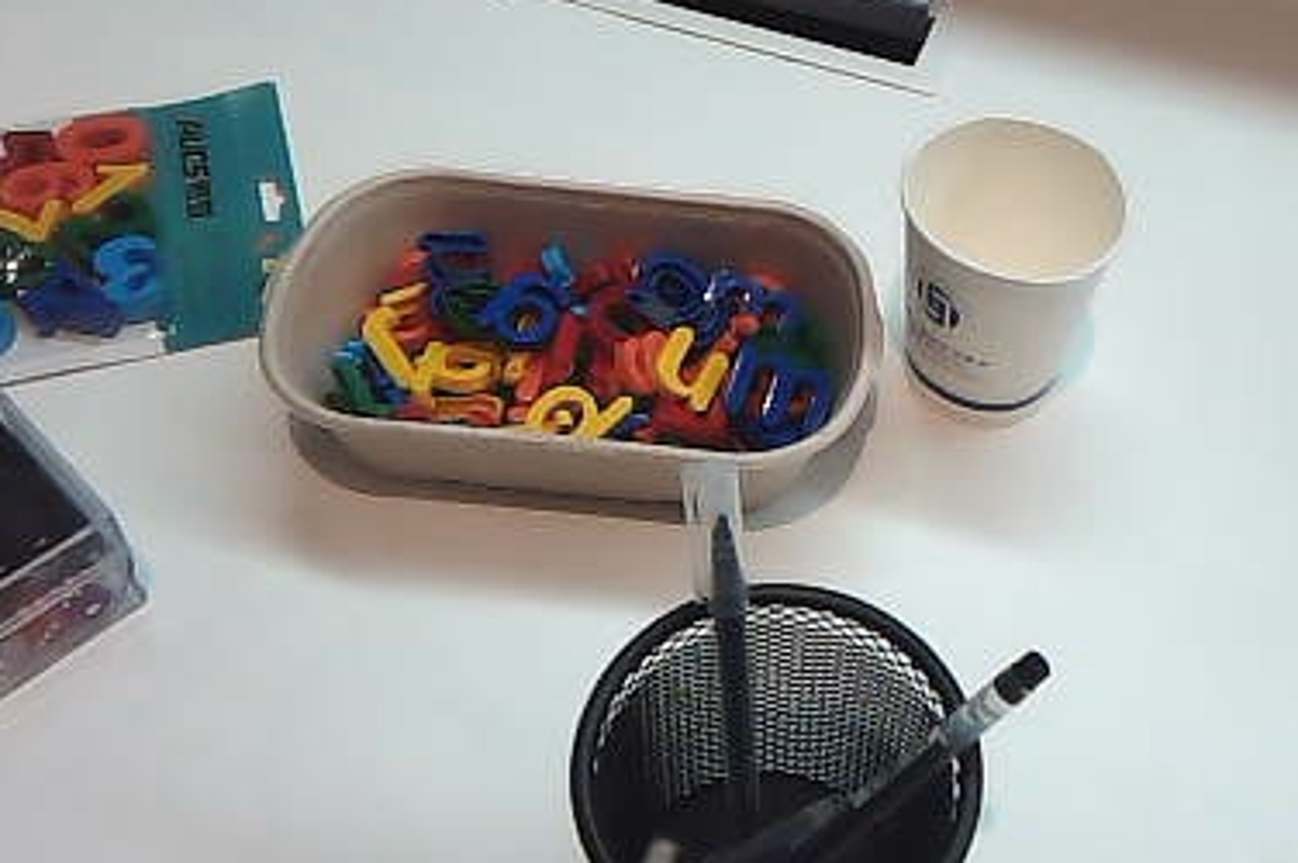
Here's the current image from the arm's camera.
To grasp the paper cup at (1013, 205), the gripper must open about 6.1cm.
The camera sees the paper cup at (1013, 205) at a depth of 50.7cm.
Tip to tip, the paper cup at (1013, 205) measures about 9.5cm.
